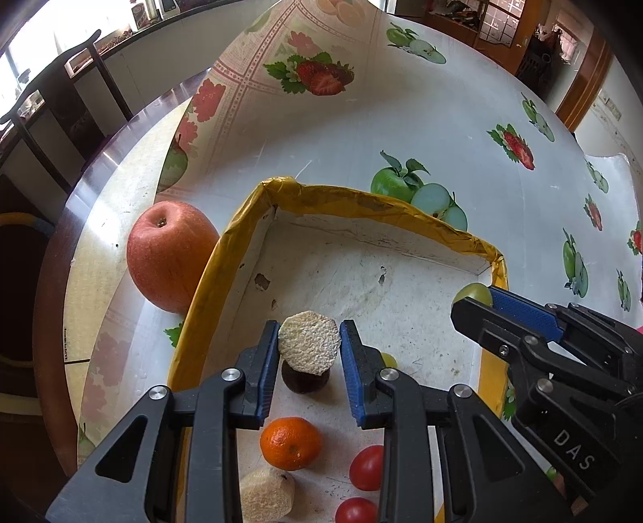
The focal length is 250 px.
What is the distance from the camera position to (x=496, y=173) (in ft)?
0.62

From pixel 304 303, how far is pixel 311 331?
0.179 ft

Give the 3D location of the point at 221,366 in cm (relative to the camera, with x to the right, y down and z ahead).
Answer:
(-5.9, 6.8, 14.8)

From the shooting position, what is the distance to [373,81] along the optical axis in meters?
0.21

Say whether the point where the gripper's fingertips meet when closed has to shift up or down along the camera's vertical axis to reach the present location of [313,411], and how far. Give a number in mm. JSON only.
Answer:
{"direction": "down", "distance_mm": 61}

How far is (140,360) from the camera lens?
148 mm

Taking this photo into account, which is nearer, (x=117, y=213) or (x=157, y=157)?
(x=117, y=213)

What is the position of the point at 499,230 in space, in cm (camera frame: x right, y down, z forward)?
(17.9, -3.1, 18.2)

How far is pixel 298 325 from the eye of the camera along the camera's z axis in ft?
0.37

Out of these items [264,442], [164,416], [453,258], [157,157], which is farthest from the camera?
[157,157]

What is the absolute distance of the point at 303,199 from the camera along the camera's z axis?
0.514 ft

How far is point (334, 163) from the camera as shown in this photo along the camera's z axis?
19.6 cm

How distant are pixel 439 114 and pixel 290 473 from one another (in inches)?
13.48

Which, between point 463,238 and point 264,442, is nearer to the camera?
point 264,442

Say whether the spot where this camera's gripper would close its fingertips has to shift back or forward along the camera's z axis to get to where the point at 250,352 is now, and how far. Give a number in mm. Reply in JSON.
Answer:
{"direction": "back", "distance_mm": 34}

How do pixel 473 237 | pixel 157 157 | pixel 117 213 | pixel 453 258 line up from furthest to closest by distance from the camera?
pixel 157 157
pixel 117 213
pixel 453 258
pixel 473 237

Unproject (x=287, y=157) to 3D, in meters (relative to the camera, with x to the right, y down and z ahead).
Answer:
(-0.019, -0.091, 0.199)

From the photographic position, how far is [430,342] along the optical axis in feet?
0.51

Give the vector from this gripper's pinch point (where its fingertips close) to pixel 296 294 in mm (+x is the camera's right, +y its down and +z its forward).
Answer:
(-9, -14, 38)

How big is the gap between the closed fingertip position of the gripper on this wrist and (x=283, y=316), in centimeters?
3.6

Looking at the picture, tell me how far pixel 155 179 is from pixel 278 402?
0.967ft

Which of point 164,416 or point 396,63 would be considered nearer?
point 164,416

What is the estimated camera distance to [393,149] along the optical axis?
0.20 metres

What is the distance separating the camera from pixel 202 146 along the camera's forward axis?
0.19m

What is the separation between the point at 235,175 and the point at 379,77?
0.19m

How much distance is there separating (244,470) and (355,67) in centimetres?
38.3

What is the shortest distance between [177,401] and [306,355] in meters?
0.06
